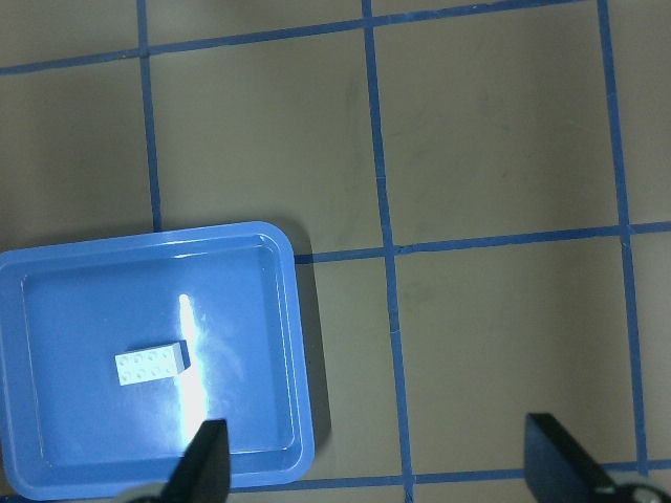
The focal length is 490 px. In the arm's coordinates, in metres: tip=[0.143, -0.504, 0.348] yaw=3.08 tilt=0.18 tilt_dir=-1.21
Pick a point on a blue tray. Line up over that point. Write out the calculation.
Blue tray: at (211, 290)
Spot straight below the gripper: (377, 324)
Gap right in the picture ≈ -0.177 m
Gap up in the picture ≈ 0.039 m
Picture right, in the arm's axes = (cos(yaw), sin(yaw)) = (cos(3.08), sin(3.08)) = (-0.998, 0.062)
Picture up, in the arm's axes = (-sin(yaw), cos(yaw)) = (-0.062, -0.998)
Move = gap right × picture right + gap up × picture up = -0.177 × (-0.998, 0.062) + 0.039 × (-0.062, -0.998) = (0.174, -0.050) m
Goal = tip + move = (0.143, -0.504) + (0.174, -0.050) = (0.317, -0.554) m
Distance to move = √(0.174² + (-0.050)²) = 0.181 m
Lined up already (within 0.02 m)? 0.181 ≥ 0.02, so no
